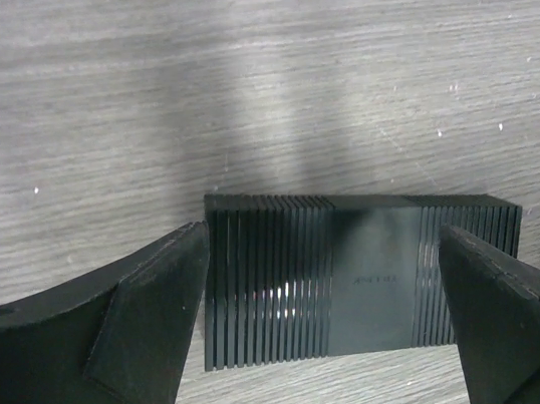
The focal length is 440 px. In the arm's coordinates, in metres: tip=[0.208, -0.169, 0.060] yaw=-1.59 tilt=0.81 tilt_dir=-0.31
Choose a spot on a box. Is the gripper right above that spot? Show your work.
Box: at (361, 273)
Going straight down, the gripper lands at: (308, 221)
Offset right in the picture ≈ 0.023 m
Offset up in the picture ≈ -0.024 m
Picture right, in the arm's axes = (cos(yaw), sin(yaw)) = (cos(-1.59), sin(-1.59)) = (-0.019, -1.000)
Picture up, in the arm's axes = (-sin(yaw), cos(yaw)) = (1.000, -0.019)
Move = offset right · picture right + offset up · picture up = 0.023 · (-0.019, -1.000) + (-0.024) · (1.000, -0.019) = (-0.024, -0.023) m
New position = tip + move = (0.208, -0.169) + (-0.024, -0.023) = (0.184, -0.192) m
Length of the move = √((-0.024)² + (-0.023)²) = 0.033 m
Lined up (within 0.02 m)? 0.033 ≥ 0.02, so no
